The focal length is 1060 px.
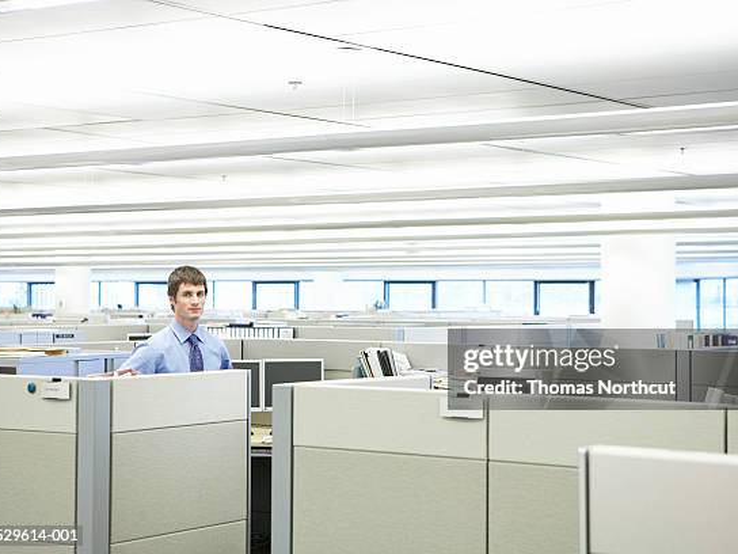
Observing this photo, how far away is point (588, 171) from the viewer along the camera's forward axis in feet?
29.1

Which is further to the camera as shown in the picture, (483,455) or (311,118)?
(311,118)

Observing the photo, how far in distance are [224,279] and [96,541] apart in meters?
21.0

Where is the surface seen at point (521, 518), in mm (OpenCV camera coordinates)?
(415, 655, 2883)

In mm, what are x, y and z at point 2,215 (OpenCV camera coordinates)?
(-3096, -521, 8957)

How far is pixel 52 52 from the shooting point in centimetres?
478

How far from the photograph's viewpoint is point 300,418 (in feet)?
10.8

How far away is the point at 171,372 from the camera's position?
4495 millimetres

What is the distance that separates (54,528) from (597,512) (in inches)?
108

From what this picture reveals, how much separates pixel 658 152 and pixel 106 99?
4.15 m

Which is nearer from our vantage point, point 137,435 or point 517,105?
point 137,435

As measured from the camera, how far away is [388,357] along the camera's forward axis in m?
5.85

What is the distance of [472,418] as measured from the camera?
9.75 feet

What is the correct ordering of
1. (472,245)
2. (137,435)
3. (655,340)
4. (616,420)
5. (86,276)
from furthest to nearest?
(86,276) → (472,245) → (655,340) → (137,435) → (616,420)

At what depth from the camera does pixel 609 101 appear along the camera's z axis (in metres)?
6.01

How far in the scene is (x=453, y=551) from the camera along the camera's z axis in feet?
9.76

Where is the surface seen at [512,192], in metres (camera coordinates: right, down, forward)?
(0.85, -0.50, 6.29)

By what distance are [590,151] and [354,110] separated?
7.68 ft

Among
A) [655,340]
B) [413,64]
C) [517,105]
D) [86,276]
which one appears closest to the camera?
[413,64]

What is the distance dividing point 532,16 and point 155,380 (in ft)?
6.72

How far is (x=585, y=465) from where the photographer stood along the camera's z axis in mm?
1637

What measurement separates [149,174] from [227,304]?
16.4 meters

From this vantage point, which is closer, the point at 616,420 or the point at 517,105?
the point at 616,420
